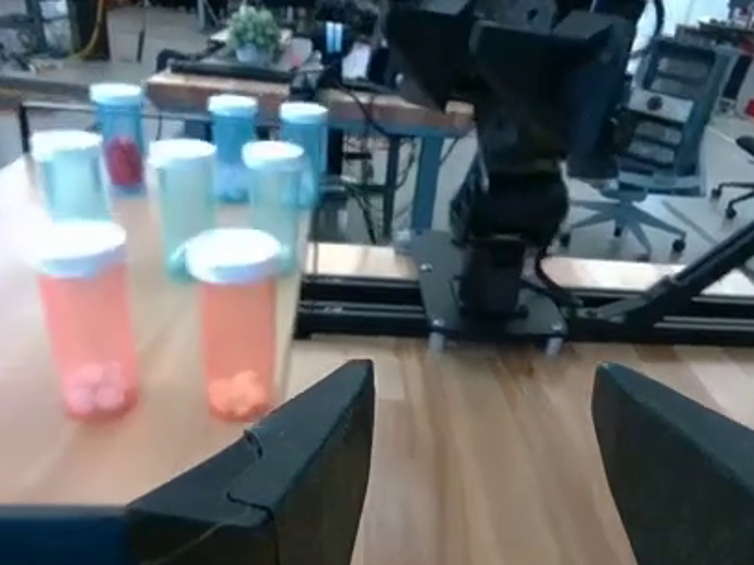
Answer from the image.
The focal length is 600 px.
- How far ahead, along the approach direction, is the pink-red bottles @ (87, 319) from the gripper fingers in centimetres?
- 6.9 centimetres.
- which way to nudge the arm for the pink-red bottles @ (87, 319), left or right
- Left.
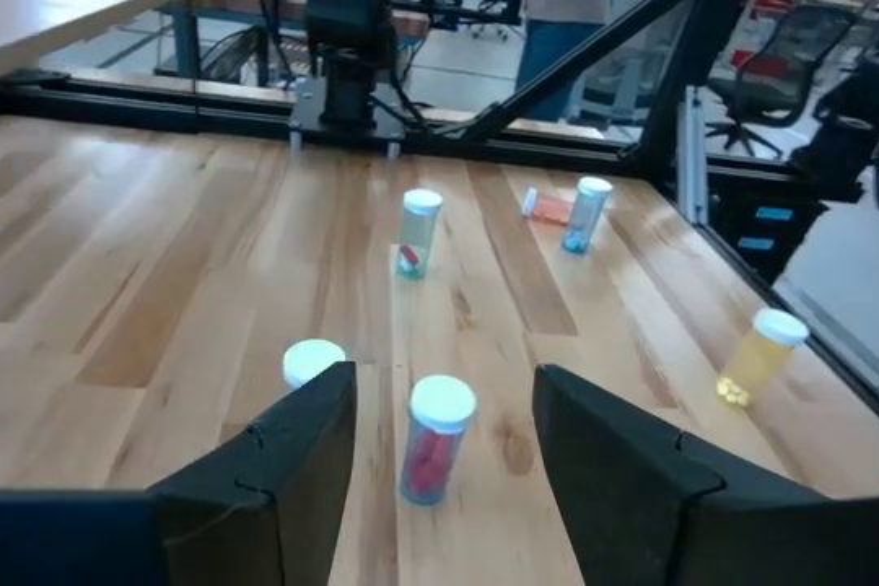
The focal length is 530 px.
- How far ahead, along the approach direction, is the red bottle @ (435, 437) from the gripper fingers in centimetres?
- 8.6 centimetres.
